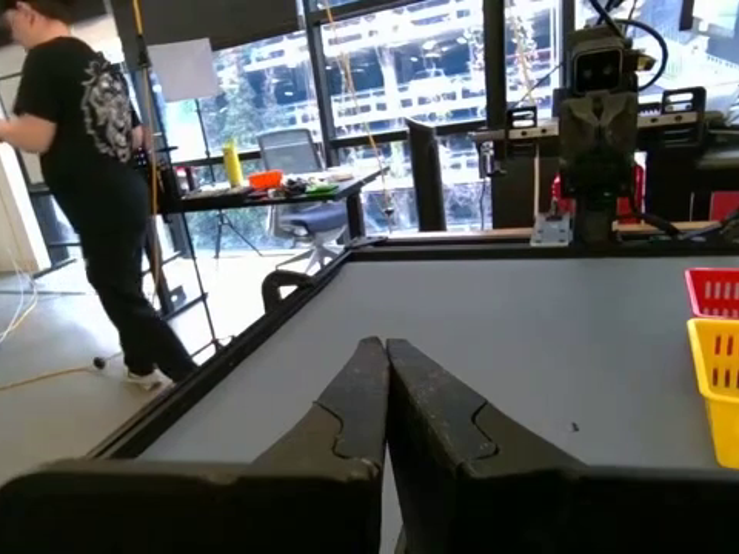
more distant of the surface at x=107, y=216 / the surface at x=450, y=430 = surface at x=107, y=216
more distant of the surface at x=245, y=299 / the surface at x=91, y=371 = surface at x=245, y=299
more distant of the surface at x=308, y=42 / the surface at x=615, y=228 = surface at x=308, y=42
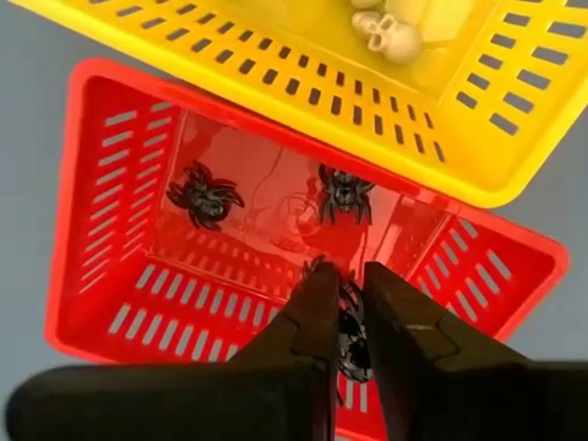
more distant of the red basket seen at x=103, y=210 / the yellow basket seen at x=507, y=147 = red basket
more distant of the surface at x=430, y=120 / the black spider seen at x=349, y=332 = surface at x=430, y=120
more distant of the surface at x=386, y=358 / the surface at x=401, y=156 = surface at x=401, y=156
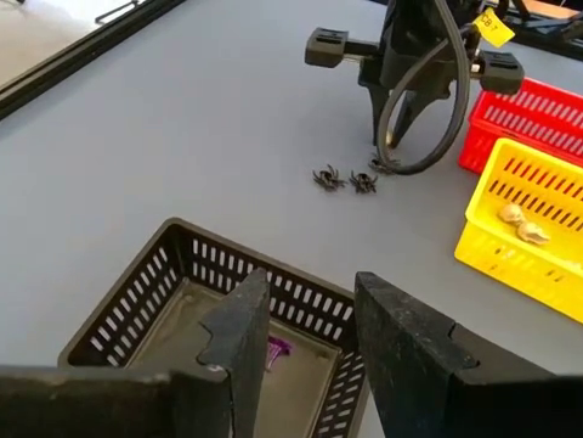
more distant of the black basket seen at x=151, y=303 / the surface at x=423, y=22 = surface at x=423, y=22
more distant of the surface at x=429, y=269 / the purple trinket seen at x=276, y=351 = surface at x=429, y=269
more distant of the surface at x=564, y=248 / the surface at x=75, y=318 = surface at x=564, y=248
